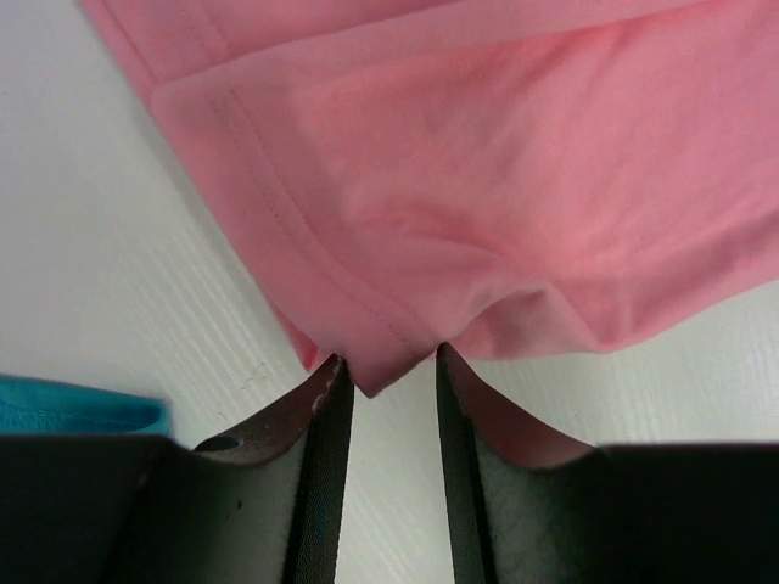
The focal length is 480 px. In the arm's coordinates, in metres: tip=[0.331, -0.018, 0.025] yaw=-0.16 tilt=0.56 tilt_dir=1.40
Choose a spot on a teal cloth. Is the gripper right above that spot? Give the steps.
Teal cloth: pixel (33, 406)
Going straight down, the gripper lands at: (390, 349)
Gap right in the image ~ -0.128 m
Gap up in the image ~ -0.026 m
Image right, in the arm's axes = (cos(yaw), sin(yaw)) = (cos(-0.16), sin(-0.16)) = (0.987, -0.159)
Image up, in the arm's axes = (-sin(yaw), cos(yaw)) = (0.159, 0.987)
Move = gap right * image right + gap up * image up = -0.128 * (0.987, -0.159) + (-0.026) * (0.159, 0.987) = (-0.130, -0.005) m
New position = tip + move = (0.331, -0.018) + (-0.130, -0.005) = (0.201, -0.023) m
Distance to move = sqrt((-0.130)**2 + (-0.005)**2) = 0.130 m
Lined up (within 0.02 m)? 0.130 >= 0.02, so no
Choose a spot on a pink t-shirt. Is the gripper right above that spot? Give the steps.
Pink t-shirt: pixel (506, 179)
Going straight down, the gripper lands at: (390, 349)
Gap right in the image ~ 0.036 m
Gap up in the image ~ 0.051 m
Image right, in the arm's axes = (cos(yaw), sin(yaw)) = (cos(-0.16), sin(-0.16)) = (0.987, -0.159)
Image up, in the arm's axes = (-sin(yaw), cos(yaw)) = (0.159, 0.987)
Move = gap right * image right + gap up * image up = 0.036 * (0.987, -0.159) + 0.051 * (0.159, 0.987) = (0.044, 0.045) m
New position = tip + move = (0.331, -0.018) + (0.044, 0.045) = (0.375, 0.027) m
Distance to move = sqrt(0.044**2 + 0.045**2) = 0.063 m
Lined up (within 0.02 m)? 0.063 >= 0.02, so no
